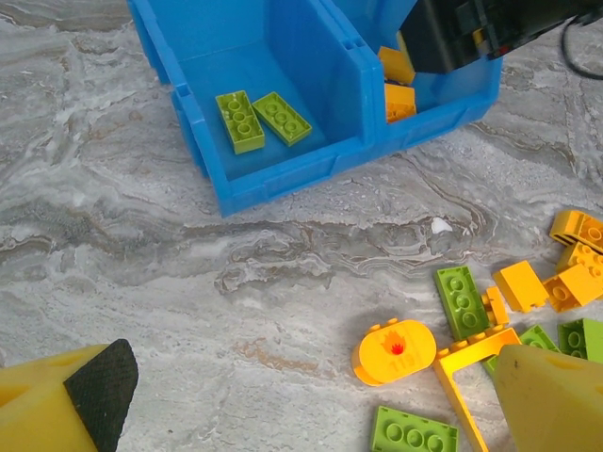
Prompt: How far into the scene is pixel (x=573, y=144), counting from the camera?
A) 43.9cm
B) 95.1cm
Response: A

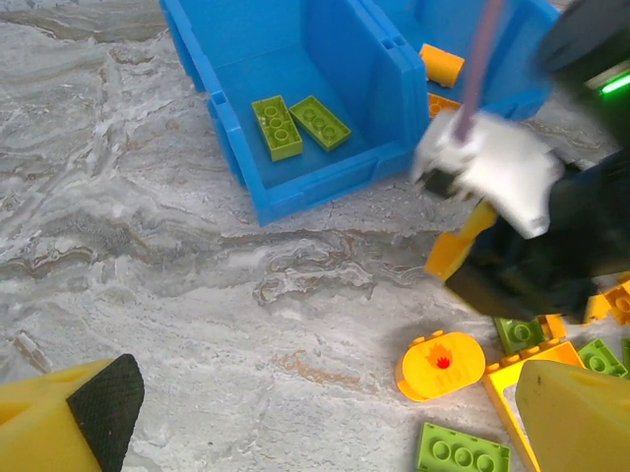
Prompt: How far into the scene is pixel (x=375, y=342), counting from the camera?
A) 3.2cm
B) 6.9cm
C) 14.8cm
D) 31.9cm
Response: D

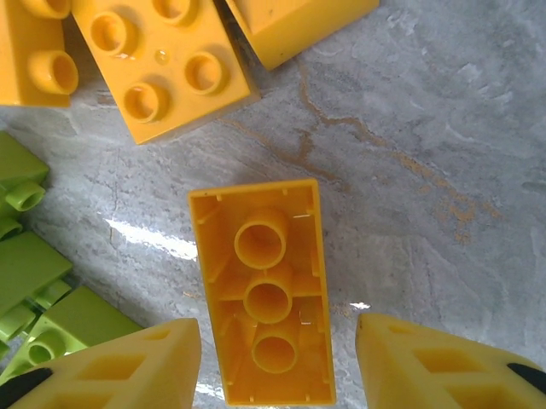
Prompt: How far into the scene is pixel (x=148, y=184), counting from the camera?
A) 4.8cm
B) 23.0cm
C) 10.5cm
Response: C

